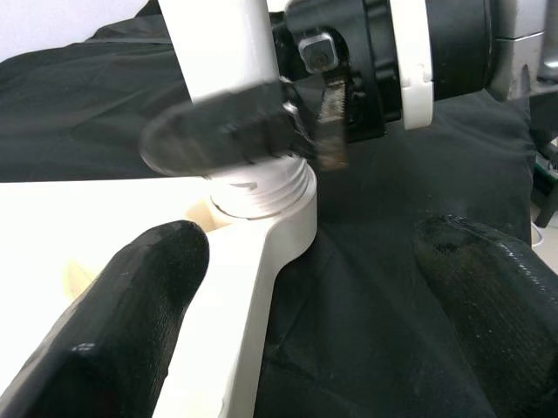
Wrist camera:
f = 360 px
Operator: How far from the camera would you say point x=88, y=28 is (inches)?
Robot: Maybe 21.4 inches.
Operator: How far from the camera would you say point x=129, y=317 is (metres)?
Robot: That's 0.062 metres.
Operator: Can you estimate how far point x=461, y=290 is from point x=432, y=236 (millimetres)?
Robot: It's about 18 millimetres.
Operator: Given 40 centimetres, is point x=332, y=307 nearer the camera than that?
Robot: yep
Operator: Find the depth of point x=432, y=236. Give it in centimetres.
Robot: I'd say 9.2 centimetres.
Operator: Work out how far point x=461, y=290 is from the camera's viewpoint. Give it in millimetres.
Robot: Depth: 78 millimetres.
